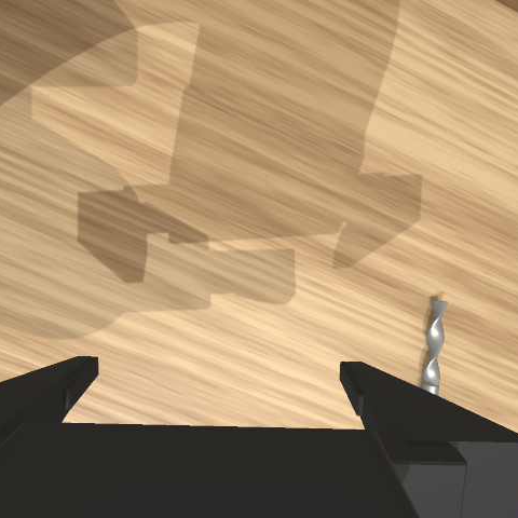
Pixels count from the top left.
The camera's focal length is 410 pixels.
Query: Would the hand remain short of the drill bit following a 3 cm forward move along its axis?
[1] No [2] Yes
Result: 2
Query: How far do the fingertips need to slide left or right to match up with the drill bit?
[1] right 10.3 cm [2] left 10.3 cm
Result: 1
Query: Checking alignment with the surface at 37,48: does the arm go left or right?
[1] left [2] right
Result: 1
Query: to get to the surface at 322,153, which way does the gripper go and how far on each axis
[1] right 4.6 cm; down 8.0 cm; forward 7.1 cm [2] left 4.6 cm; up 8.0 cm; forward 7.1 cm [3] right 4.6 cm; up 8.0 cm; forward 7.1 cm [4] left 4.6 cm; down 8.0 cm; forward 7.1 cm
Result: 3
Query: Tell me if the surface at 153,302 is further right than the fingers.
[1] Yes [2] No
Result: 2
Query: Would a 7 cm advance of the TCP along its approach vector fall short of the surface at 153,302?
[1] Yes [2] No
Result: 2
